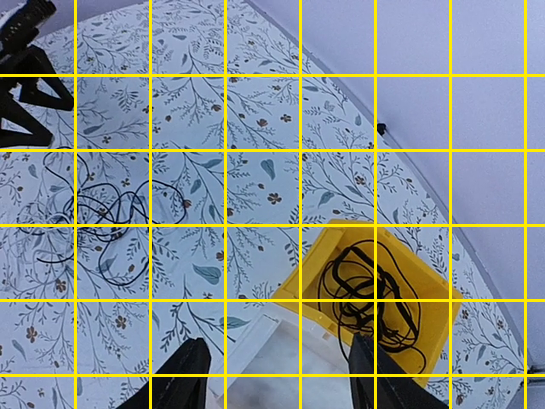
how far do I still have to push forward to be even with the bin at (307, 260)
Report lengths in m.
Roughly 0.186 m.
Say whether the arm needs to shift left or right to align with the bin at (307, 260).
Right.
